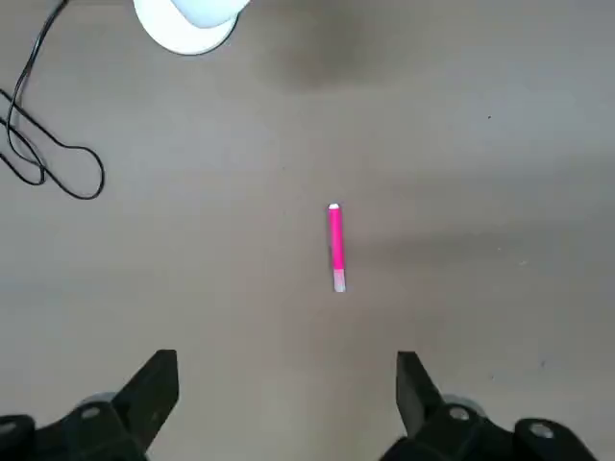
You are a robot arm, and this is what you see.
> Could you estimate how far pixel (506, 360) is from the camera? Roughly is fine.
As far as I can tell, pixel (506, 360) is 594 mm from the camera.
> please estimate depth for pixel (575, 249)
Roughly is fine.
Pixel (575, 249) appears at a camera distance of 558 mm.
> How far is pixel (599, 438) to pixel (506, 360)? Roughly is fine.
distance from pixel (599, 438) to pixel (506, 360) is roughly 217 mm
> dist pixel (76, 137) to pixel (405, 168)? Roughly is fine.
The segment joining pixel (76, 137) and pixel (405, 168) has a length of 478 mm.
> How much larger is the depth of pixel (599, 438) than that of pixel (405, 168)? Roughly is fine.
Measured from the camera, pixel (599, 438) sits behind pixel (405, 168) by 81 mm.
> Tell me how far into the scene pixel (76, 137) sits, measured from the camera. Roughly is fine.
In this image, the depth of pixel (76, 137) is roughly 535 mm.
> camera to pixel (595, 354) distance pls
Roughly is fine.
The distance from the camera to pixel (595, 354) is 591 mm.
